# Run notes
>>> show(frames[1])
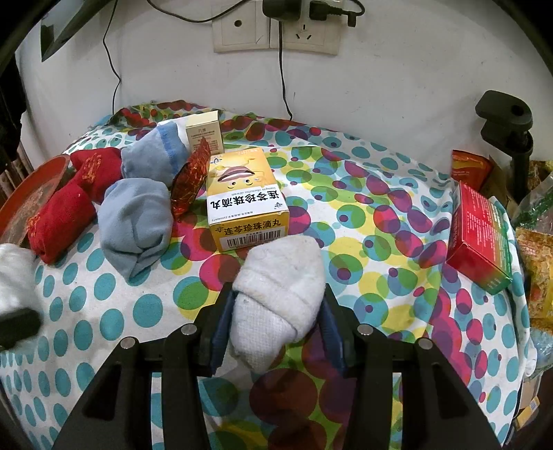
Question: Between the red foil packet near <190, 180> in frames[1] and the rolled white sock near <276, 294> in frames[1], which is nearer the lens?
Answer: the rolled white sock

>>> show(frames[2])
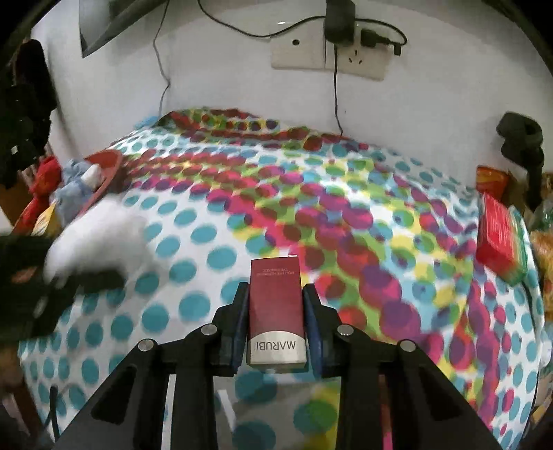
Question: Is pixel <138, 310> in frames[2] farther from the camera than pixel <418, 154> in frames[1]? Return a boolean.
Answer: false

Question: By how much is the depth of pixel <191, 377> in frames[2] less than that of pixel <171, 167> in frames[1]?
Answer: 11.8 cm

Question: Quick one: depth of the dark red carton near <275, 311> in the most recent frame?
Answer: around 9.8 cm

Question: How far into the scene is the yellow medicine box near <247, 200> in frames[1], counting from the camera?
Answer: around 13.4 cm

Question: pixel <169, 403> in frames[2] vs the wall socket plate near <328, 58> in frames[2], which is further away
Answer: the wall socket plate near <328, 58> in frames[2]

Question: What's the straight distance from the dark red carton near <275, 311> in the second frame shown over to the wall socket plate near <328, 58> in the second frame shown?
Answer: around 30.9 cm

